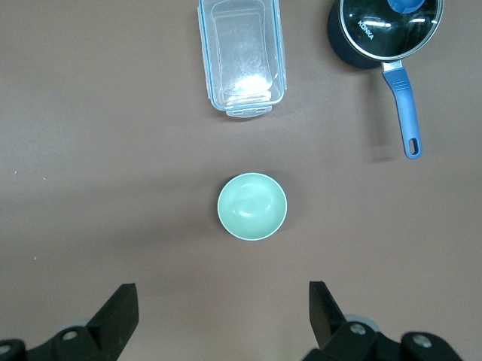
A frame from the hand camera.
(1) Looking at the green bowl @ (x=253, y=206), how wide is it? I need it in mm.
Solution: 141 mm
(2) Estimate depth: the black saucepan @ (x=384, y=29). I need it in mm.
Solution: 475 mm
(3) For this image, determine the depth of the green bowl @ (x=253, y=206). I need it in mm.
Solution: 606 mm
